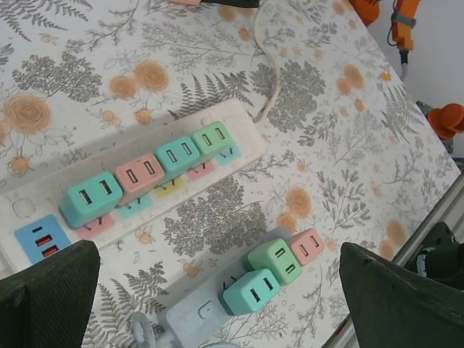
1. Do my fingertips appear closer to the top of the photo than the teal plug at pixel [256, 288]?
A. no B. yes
B
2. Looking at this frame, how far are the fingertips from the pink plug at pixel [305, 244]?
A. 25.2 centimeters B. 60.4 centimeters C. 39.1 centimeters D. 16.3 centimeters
A
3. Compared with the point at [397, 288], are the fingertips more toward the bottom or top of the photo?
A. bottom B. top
B
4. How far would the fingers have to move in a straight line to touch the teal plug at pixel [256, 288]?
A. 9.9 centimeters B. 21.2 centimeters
B
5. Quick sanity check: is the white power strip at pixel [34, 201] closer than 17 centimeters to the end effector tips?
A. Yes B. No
B
